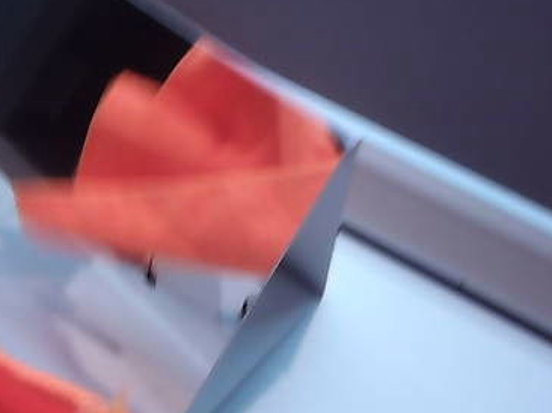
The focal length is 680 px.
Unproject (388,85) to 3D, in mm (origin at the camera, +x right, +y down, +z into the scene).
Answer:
(98, -106, 611)

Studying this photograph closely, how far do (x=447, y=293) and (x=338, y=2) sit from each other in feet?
0.832

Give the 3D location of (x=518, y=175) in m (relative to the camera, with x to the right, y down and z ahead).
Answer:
(0.207, -0.027, 0.619)

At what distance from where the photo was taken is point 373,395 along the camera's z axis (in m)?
0.462

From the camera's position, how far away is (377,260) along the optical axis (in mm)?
554

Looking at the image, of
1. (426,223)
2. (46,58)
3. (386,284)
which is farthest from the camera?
(426,223)

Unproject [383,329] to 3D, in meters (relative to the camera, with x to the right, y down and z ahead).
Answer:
(0.076, 0.088, 0.505)

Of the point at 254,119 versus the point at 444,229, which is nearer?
the point at 254,119

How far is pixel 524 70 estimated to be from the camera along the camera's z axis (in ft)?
1.848

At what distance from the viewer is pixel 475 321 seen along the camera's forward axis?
0.541 metres

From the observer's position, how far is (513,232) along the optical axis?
2.078ft

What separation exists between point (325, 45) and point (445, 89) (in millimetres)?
109

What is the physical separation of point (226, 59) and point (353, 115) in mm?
372

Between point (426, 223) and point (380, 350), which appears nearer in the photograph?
point (380, 350)

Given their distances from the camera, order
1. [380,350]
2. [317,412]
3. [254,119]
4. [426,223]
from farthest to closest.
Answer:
1. [426,223]
2. [380,350]
3. [317,412]
4. [254,119]

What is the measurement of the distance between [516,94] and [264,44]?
218mm

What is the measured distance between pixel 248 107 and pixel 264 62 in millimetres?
374

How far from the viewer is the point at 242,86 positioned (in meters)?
0.278

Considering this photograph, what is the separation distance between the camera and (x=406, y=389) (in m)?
0.475

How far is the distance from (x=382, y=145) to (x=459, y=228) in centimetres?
10.2

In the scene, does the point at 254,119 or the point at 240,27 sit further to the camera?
the point at 240,27

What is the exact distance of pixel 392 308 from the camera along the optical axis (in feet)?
1.715

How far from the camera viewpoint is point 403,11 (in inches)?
22.35
